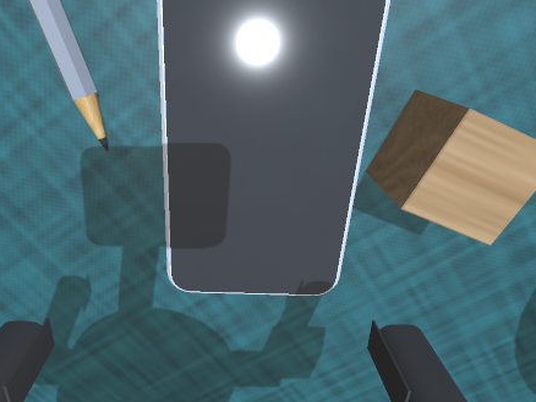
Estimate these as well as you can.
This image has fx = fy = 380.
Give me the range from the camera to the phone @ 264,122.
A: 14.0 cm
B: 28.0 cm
A

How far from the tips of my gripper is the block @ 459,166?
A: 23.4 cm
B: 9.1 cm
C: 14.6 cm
B

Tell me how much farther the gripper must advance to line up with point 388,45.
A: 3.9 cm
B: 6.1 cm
B

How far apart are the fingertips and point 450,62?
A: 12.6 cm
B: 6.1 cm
A

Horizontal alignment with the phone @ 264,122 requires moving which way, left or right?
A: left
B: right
B

